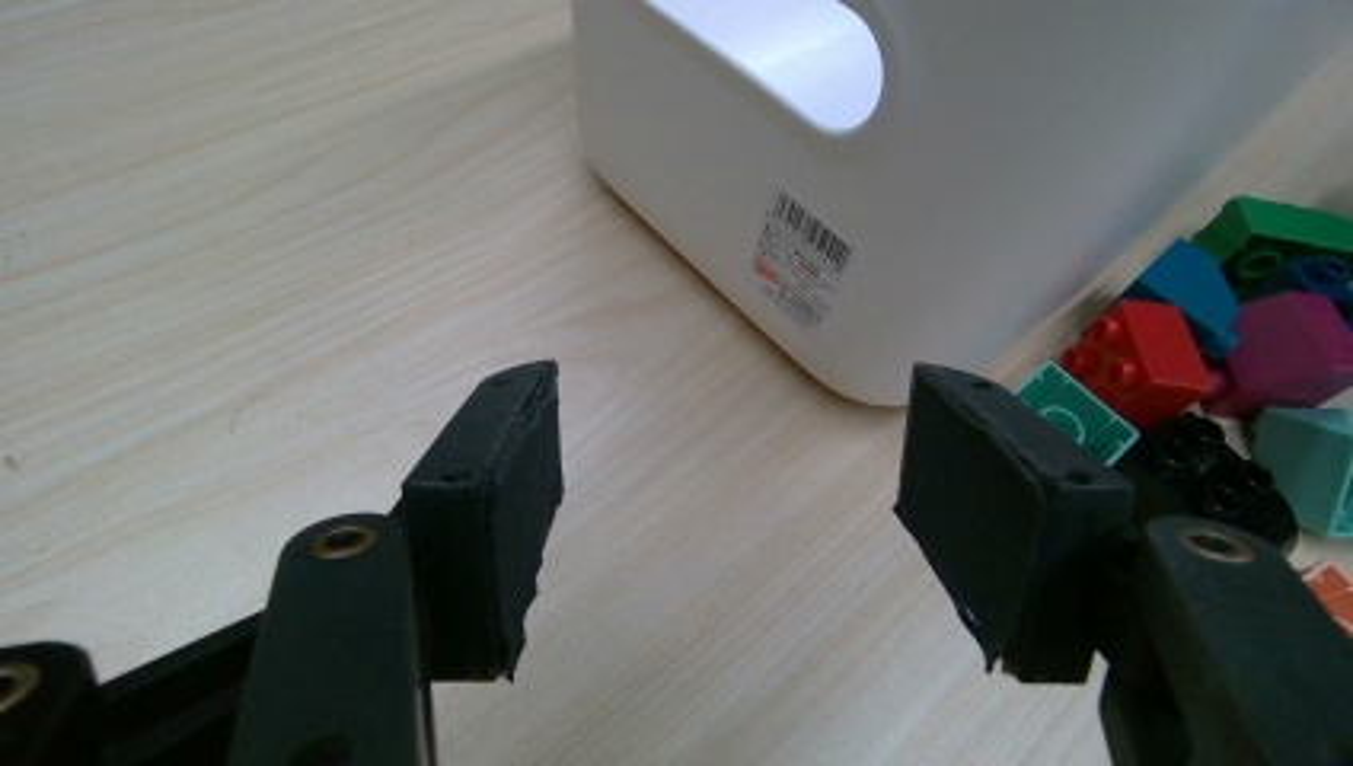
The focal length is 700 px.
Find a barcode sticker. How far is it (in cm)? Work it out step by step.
Location: (802, 263)
Opposite edges: (761, 233), (835, 293)
Size in pixels = sqrt((835 - 761)**2 + (293 - 233)**2) = 95 px
Real size ~ 2.6 cm
Distance from the camera = focal length * real size / size in pixels = 700 * 2.6 / 95 = 19.2 cm
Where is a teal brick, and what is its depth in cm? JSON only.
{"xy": [1051, 390], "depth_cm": 20.5}
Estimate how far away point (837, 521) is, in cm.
19.5
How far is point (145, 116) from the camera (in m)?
0.256
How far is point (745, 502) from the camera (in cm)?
19.6
